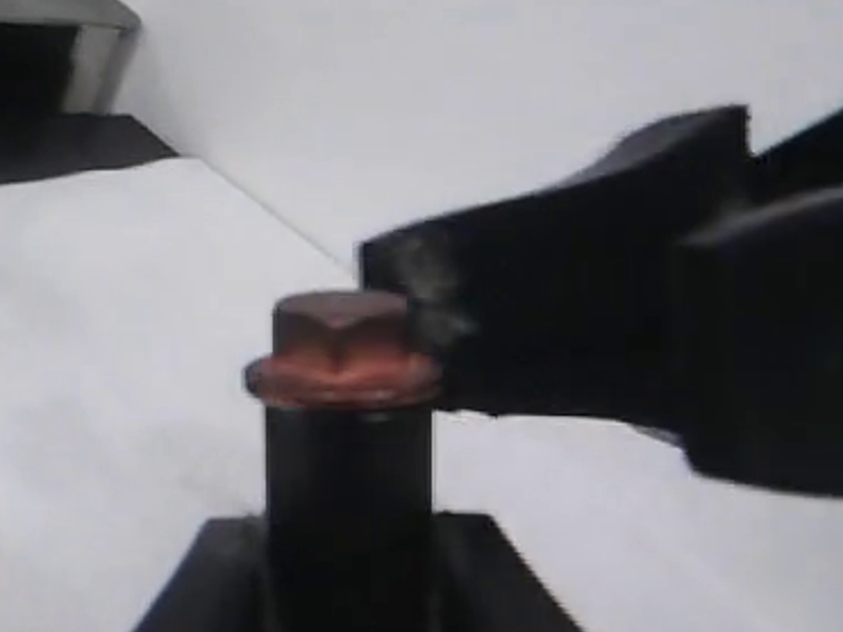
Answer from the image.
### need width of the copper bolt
1.5cm

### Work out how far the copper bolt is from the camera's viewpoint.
10.7cm

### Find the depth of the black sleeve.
10.6cm

